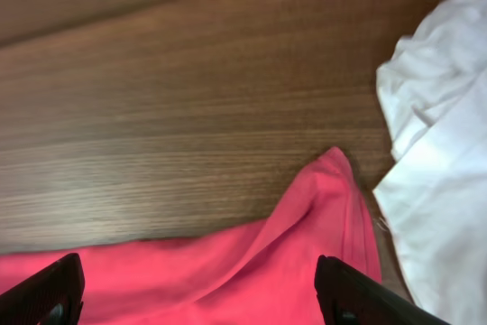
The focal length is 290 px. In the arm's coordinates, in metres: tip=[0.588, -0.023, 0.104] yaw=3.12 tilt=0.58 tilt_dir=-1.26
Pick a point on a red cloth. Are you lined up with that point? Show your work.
Red cloth: pixel (231, 276)
Where the gripper would land: (238, 230)
Error right in the picture ≈ -0.005 m
Error up in the picture ≈ -0.030 m
Picture right, in the arm's axes = (cos(yaw), sin(yaw)) = (cos(3.12), sin(3.12)) = (-1.000, 0.022)
Picture up, in the arm's axes = (-sin(yaw), cos(yaw)) = (-0.022, -1.000)
Move = error right × picture right + error up × picture up = -0.005 × (-1.000, 0.022) + (-0.030) × (-0.022, -1.000) = (0.006, 0.030) m
Target = tip + move = (0.588, -0.023) + (0.006, 0.030) = (0.594, 0.007) m
Length of the move = √(0.006² + 0.030²) = 0.031 m
Lined up (within 0.02 m)? 0.031 ≥ 0.02, so no
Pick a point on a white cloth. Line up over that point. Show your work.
White cloth: pixel (436, 192)
Where the gripper would land: (238, 230)
Error right in the picture ≈ 0.114 m
Error up in the picture ≈ 0.026 m
Picture right, in the arm's axes = (cos(yaw), sin(yaw)) = (cos(3.12), sin(3.12)) = (-1.000, 0.022)
Picture up, in the arm's axes = (-sin(yaw), cos(yaw)) = (-0.022, -1.000)
Move = error right × picture right + error up × picture up = 0.114 × (-1.000, 0.022) + 0.026 × (-0.022, -1.000) = (-0.115, -0.023) m
Target = tip + move = (0.588, -0.023) + (-0.115, -0.023) = (0.473, -0.046) m
Length of the move = √((-0.115)² + (-0.023)²) = 0.117 m
Already lined up (within 0.02 m)? 0.117 ≥ 0.02, so no
